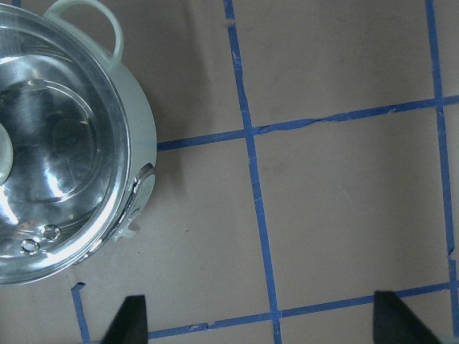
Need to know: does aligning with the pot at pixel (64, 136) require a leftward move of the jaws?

yes

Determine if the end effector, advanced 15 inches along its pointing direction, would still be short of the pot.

no

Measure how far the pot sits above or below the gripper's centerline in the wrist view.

2.7 inches up

